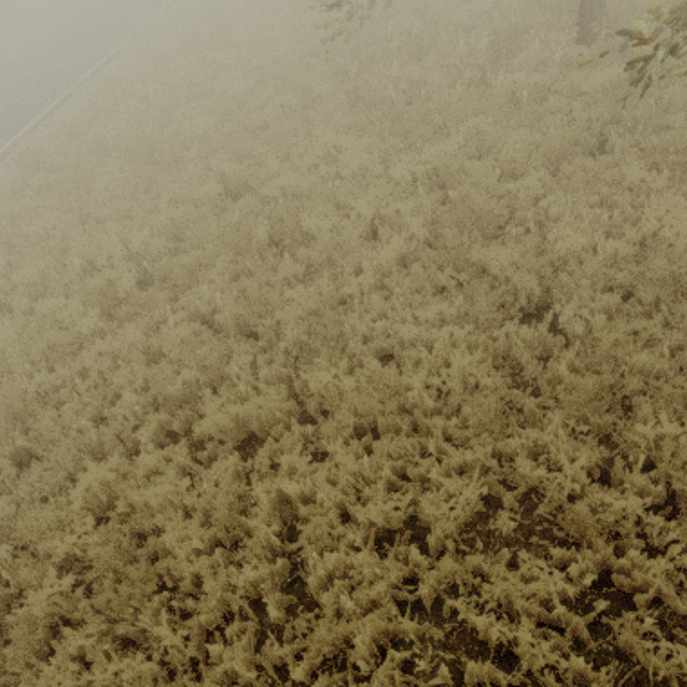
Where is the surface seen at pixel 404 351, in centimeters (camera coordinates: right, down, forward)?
(65, 9, 668)

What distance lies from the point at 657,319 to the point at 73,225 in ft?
33.0

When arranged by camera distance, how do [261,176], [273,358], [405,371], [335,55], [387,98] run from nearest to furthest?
[405,371] < [273,358] < [261,176] < [387,98] < [335,55]

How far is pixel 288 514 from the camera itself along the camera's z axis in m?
5.90

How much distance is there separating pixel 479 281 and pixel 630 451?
2.45 meters

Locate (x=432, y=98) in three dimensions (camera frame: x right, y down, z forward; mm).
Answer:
(1528, -4356, 10421)

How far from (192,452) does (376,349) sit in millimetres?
2524

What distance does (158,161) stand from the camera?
1270cm

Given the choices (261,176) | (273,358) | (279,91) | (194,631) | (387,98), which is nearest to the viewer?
(194,631)

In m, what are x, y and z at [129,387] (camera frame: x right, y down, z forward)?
(-2.80, 0.57, 7.25)

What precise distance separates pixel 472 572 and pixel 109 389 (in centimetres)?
492

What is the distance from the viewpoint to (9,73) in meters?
20.5

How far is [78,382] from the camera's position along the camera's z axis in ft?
24.7

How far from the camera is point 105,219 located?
36.5ft

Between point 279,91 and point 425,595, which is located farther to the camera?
point 279,91

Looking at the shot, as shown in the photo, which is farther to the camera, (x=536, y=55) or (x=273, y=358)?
(x=536, y=55)

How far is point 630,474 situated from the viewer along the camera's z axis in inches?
209

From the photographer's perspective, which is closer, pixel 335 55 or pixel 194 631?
pixel 194 631

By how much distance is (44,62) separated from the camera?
2016cm

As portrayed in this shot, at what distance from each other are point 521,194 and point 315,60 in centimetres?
801

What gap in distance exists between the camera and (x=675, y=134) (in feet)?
25.2

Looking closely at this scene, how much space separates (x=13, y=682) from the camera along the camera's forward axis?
5.15m

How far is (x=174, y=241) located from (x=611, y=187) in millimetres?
6735
